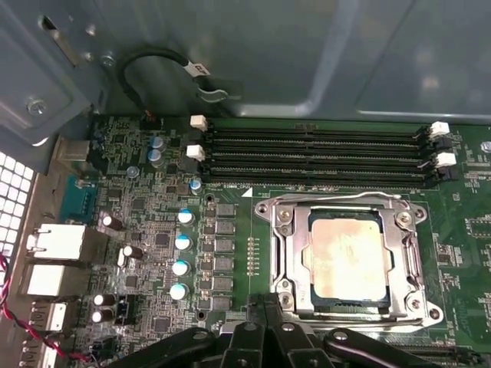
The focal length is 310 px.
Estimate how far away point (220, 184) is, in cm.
18.8
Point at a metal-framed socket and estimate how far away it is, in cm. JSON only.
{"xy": [285, 254], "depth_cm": 16.9}
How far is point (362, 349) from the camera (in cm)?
9.8
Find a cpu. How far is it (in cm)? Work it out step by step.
Location: (345, 257)
Edges: (342, 299), (346, 218)
Apparent size = √((346 - 342)² + (299 - 218)²) = 81 px
True size ≈ 4.3 cm
Depth = focal length · true size / apparent size = 310 · 4.3 / 81 = 16.5 cm
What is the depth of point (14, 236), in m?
0.140
